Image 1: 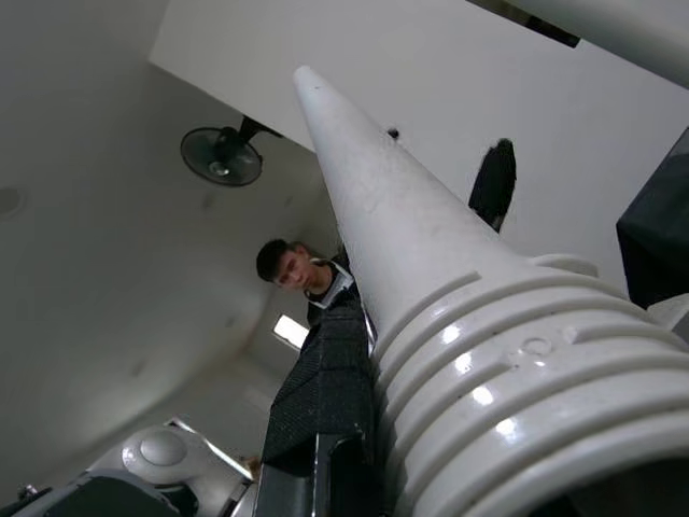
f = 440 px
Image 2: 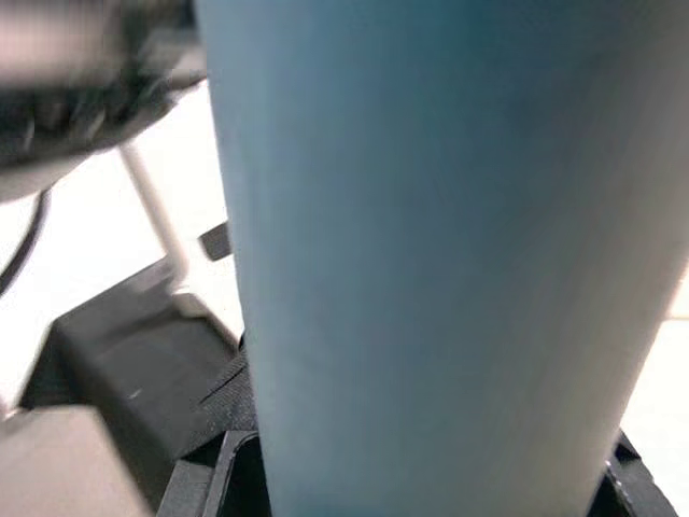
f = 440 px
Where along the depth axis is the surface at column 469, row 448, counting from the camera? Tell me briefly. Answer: Approximately 5 cm.
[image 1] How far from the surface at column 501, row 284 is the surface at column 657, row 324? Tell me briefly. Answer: Straight line: 3 cm.
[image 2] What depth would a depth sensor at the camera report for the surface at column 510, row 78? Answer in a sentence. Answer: Its depth is about 4 cm.
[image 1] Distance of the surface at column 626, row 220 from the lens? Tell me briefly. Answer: Around 58 cm.
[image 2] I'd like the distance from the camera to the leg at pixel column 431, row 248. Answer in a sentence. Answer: The depth is 4 cm.
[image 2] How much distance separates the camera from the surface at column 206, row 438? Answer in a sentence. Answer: The camera is 7 cm from the surface at column 206, row 438.
